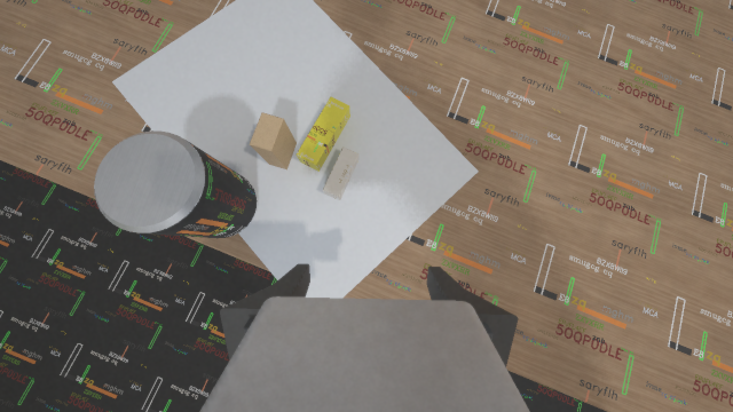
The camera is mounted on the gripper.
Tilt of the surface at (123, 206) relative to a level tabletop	0°
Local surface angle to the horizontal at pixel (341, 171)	1°
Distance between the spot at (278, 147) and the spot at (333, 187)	67 millimeters
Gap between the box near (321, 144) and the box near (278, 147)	12 millimeters
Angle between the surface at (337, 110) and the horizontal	1°
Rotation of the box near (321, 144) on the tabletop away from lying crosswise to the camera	63°
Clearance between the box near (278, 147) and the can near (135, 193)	29 millimeters
